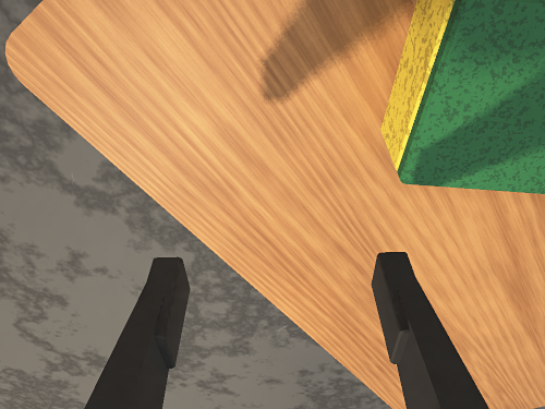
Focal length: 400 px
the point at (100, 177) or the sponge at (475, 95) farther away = The point at (100, 177).
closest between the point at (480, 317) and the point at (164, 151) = The point at (164, 151).
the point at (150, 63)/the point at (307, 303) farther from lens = The point at (307, 303).
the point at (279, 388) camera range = 12.4 in.
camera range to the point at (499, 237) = 8.0 in.
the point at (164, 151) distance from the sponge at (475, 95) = 4.8 in.
